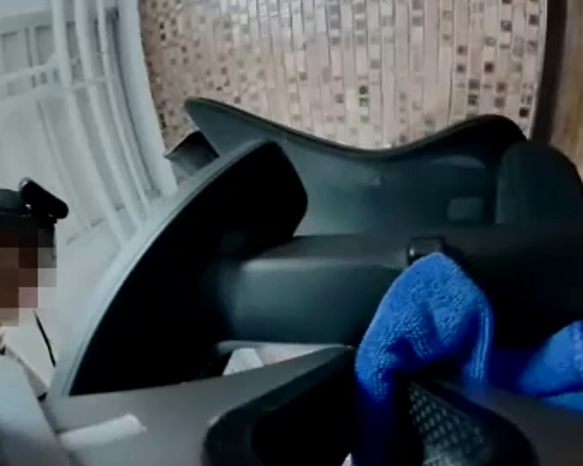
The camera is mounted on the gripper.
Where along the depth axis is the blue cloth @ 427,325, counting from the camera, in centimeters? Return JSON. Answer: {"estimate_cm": 8.6}
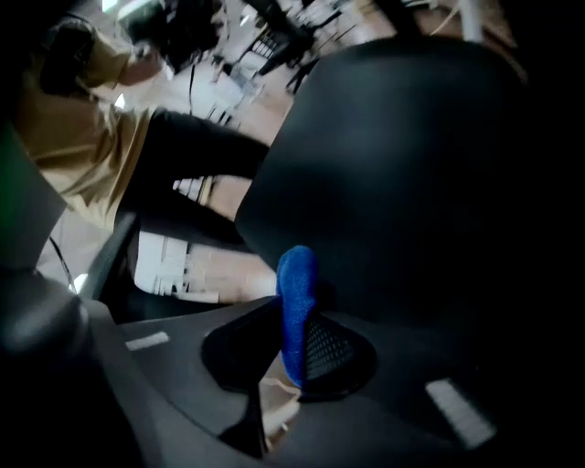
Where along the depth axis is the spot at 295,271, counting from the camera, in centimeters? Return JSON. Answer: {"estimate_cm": 9.8}
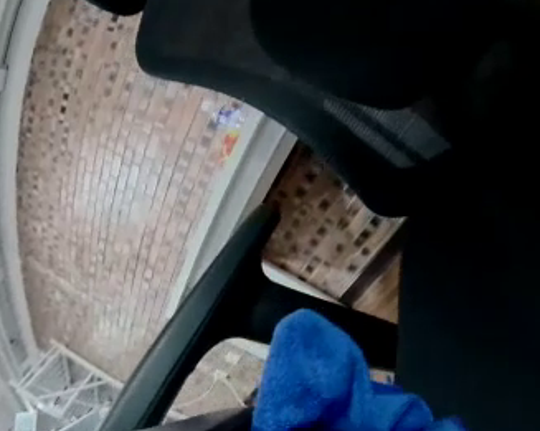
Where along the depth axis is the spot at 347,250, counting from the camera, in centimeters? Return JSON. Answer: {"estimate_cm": 117.8}
